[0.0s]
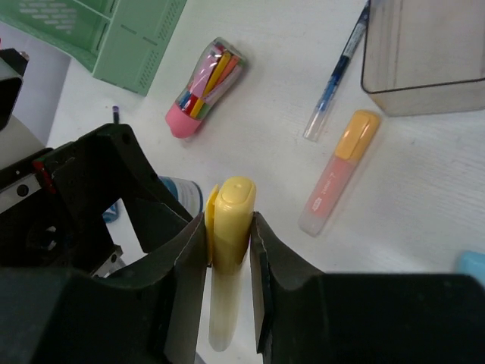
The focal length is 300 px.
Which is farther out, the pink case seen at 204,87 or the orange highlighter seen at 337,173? The pink case lies farther out.
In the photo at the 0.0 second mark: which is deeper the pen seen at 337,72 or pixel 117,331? It's the pen seen at 337,72.
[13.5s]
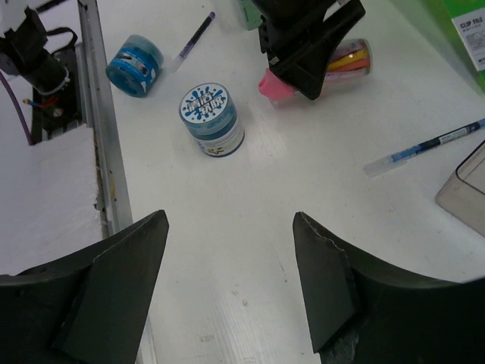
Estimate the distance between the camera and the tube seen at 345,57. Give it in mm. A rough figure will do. Estimated at 347 mm.
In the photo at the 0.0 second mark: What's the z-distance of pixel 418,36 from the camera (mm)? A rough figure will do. Maybe 246 mm.
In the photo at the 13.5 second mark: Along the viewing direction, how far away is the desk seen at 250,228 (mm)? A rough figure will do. Close to 340 mm.
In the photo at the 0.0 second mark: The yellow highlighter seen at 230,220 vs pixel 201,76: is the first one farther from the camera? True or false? False
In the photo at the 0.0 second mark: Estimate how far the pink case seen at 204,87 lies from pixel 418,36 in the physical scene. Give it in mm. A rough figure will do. About 218 mm apart.
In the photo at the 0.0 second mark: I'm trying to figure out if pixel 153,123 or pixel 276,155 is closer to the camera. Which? Pixel 276,155 sits closer.
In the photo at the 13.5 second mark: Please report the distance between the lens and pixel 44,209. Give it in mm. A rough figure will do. Its depth is about 430 mm.
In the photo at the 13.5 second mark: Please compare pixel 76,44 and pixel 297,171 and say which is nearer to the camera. Pixel 297,171, I think.
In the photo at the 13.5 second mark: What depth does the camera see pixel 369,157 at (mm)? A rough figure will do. That's 342 mm.
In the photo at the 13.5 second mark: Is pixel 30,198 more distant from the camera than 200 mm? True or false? True
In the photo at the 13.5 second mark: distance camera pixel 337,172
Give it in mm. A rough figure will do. I'd say 343 mm.
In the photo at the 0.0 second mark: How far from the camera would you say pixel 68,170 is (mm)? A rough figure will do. Approximately 168 mm.
